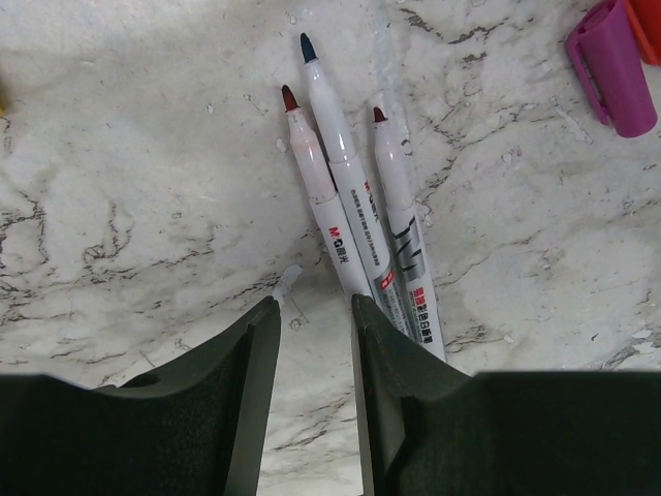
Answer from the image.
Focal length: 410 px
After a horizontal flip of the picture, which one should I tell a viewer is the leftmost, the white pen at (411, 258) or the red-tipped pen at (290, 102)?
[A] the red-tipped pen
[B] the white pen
B
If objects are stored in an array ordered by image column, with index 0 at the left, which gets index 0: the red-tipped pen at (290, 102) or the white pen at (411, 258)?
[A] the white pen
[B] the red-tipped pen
B
